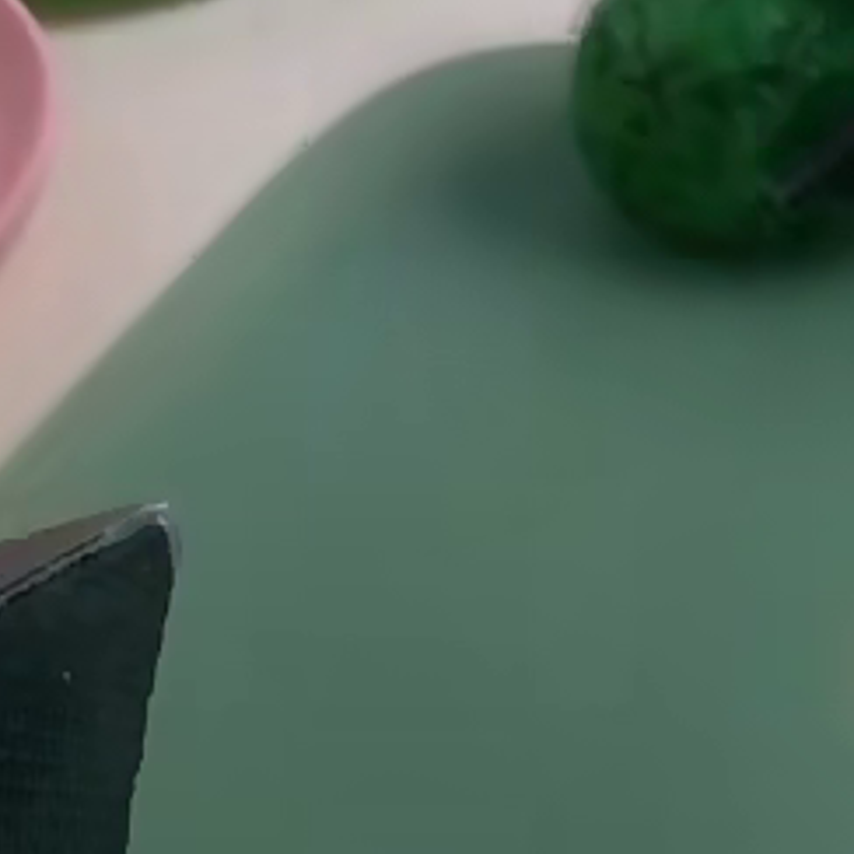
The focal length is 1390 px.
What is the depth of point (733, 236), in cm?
24.6
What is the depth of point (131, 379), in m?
0.235
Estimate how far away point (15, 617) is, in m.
0.075
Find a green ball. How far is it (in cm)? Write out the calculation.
Location: (722, 57)
Edges: (593, 18), (824, 136)
Span in pixels = sqrt((824 - 593)**2 + (136 - 18)**2) = 259 px
Physical span ~ 4.6 cm
Distance = focal length * physical span / span in pixels = 1390 * 4.6 / 259 = 24.7 cm
